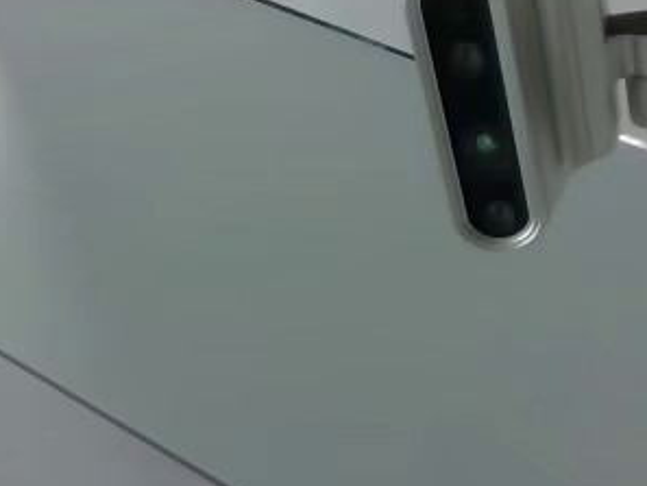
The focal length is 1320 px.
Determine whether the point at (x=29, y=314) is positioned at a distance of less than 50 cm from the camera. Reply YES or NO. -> NO.
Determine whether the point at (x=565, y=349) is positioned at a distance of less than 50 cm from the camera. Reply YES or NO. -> NO.
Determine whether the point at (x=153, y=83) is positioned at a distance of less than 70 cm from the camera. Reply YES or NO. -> NO.
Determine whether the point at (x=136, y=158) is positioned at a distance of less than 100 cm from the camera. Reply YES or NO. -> YES.
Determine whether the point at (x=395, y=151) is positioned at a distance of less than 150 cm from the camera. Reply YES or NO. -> YES.
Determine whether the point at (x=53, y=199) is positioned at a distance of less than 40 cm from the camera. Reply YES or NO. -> NO.
